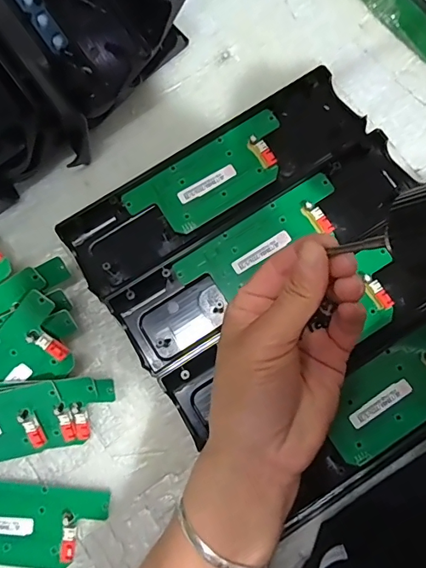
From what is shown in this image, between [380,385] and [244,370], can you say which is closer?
[244,370]

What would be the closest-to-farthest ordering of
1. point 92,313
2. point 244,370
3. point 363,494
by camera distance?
point 244,370, point 363,494, point 92,313

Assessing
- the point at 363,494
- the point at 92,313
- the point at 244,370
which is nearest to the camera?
the point at 244,370

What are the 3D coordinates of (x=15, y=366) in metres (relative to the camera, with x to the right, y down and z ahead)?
(-0.139, 0.058, 0.308)

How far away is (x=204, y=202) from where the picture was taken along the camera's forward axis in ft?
1.11

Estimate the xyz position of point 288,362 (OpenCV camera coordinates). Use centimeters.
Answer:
(3.6, 3.7, 20.7)

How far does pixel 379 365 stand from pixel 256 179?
0.17 m

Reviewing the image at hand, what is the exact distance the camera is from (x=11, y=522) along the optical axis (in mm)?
312

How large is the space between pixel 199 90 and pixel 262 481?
0.995 feet

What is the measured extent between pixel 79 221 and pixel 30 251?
5.8 centimetres

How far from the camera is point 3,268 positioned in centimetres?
31.7

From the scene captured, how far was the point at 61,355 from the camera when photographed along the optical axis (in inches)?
11.76

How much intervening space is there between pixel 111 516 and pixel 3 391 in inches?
4.61

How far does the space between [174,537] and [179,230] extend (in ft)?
0.67

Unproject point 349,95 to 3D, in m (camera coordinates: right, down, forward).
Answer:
(0.113, -0.157, 0.359)

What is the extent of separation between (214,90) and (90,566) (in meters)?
0.38

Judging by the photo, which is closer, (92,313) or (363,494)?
(363,494)

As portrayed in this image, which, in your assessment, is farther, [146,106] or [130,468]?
[146,106]

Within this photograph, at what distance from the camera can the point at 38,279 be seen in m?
0.31

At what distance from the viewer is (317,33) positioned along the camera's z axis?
1.216ft

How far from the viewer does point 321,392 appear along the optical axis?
22.4cm

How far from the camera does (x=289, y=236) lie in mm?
332

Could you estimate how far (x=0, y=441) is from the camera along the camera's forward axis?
1.025ft
